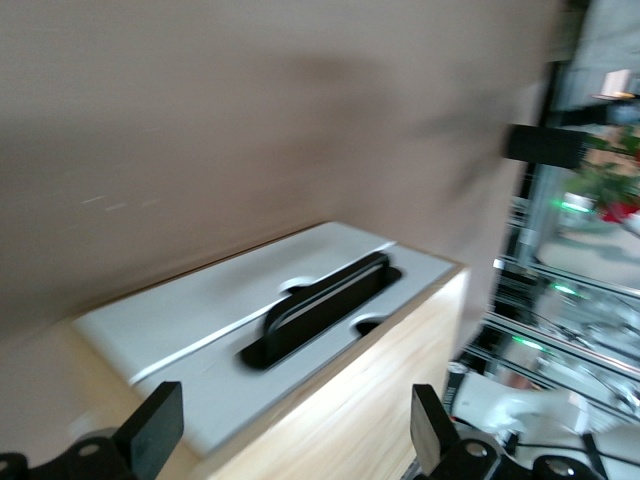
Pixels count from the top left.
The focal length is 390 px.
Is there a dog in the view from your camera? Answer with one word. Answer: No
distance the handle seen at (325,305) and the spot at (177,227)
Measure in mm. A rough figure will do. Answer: 165 mm.
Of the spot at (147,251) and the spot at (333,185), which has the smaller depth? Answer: The spot at (147,251).
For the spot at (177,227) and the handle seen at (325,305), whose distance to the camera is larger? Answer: The spot at (177,227).
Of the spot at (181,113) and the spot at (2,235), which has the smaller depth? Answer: The spot at (2,235).
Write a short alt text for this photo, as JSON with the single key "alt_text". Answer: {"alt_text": "A blurry view from a robot's wrist of a wooden box with a pale top and a black handle, between two black gripper fingers."}
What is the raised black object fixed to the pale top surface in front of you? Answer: It looks like a black handle.
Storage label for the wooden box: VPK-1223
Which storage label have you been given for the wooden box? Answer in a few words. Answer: VPK-1223
